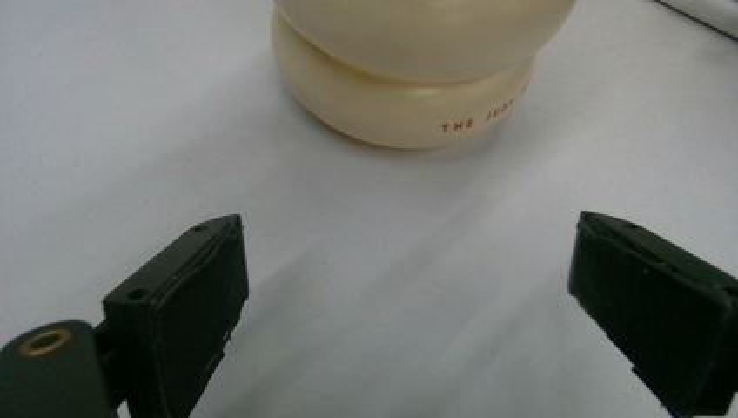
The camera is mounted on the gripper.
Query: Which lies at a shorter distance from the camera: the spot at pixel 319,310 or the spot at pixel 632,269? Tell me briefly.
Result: It's the spot at pixel 632,269.
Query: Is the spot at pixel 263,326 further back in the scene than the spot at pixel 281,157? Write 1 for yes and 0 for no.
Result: 0
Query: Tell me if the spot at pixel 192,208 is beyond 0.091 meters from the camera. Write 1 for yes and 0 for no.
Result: 1
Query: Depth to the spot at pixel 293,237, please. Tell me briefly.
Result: Roughly 0.128 meters from the viewpoint.
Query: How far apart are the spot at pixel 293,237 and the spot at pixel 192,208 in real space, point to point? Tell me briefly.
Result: Roughly 0.037 meters in a straight line.
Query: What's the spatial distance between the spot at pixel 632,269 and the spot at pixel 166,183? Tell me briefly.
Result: Around 0.139 meters, point to point.
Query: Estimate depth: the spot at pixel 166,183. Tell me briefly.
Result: About 0.134 meters from the camera.
